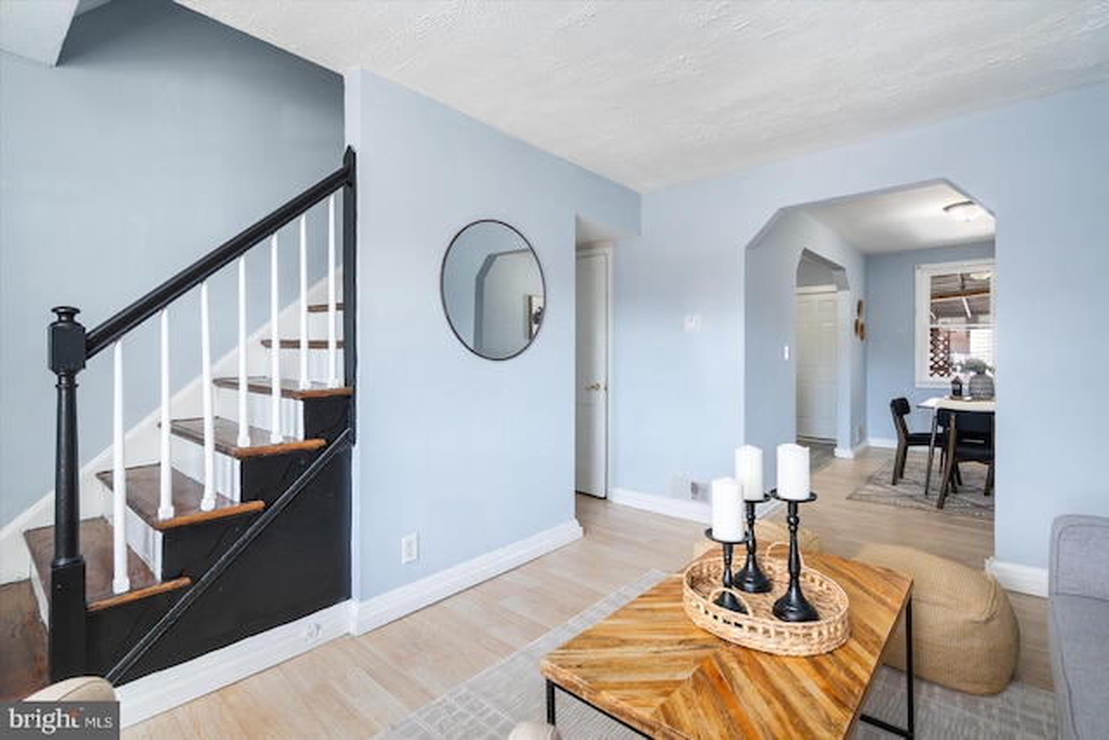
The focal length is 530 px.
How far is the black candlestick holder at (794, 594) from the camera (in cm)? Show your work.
Edges: (806, 486), (808, 622)
True span ≈ 32.8 cm
Apparent span = √((808 − 806)² + (622 − 486)²) = 136 px
Depth = focal length × true span ÷ apparent span = 530 × 32.8 ÷ 136 = 127.8 cm
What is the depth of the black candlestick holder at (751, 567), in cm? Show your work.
Edges: (749, 500), (753, 593)
True span ≈ 25.8 cm
Apparent span = √((753 − 749)² + (593 − 500)²) = 93 px
Depth = focal length × true span ÷ apparent span = 530 × 25.8 ÷ 93 = 147.0 cm
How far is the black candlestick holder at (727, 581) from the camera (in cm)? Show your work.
Edges: (708, 528), (747, 614)
True span ≈ 23.6 cm
Apparent span = √((747 − 708)² + (614 − 528)²) = 94 px
Depth = focal length × true span ÷ apparent span = 530 × 23.6 ÷ 94 = 133.1 cm
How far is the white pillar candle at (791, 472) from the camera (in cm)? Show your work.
Edges: (793, 443), (793, 501)
True span ≈ 13.9 cm
Apparent span = 501 − 443 = 58 px
Depth = focal length × true span ÷ apparent span = 530 × 13.9 ÷ 58 = 127.0 cm
